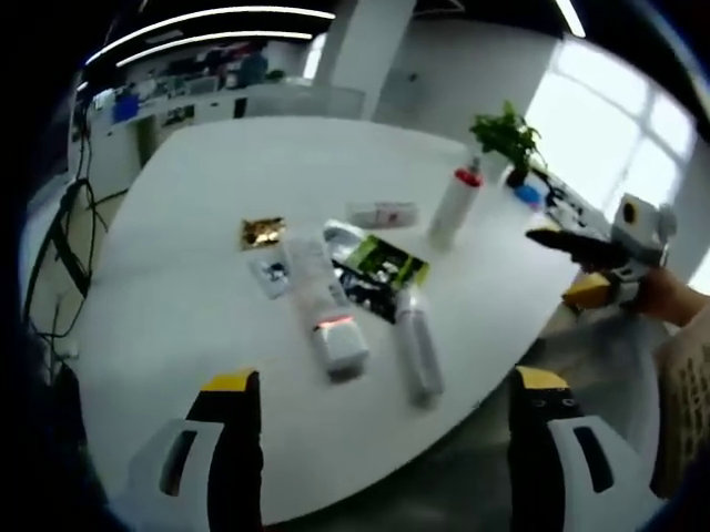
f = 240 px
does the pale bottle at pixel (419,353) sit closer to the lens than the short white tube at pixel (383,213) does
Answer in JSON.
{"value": true}

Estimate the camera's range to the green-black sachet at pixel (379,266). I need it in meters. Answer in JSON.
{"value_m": 0.299}

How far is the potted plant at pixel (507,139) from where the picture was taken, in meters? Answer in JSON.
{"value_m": 0.784}

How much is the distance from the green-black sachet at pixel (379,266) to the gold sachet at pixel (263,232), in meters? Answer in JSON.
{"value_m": 0.163}

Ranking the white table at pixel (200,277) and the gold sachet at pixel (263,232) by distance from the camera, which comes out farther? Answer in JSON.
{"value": "gold sachet"}

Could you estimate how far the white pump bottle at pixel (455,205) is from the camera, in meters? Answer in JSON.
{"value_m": 0.317}

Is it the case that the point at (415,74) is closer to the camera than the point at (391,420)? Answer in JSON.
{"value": false}

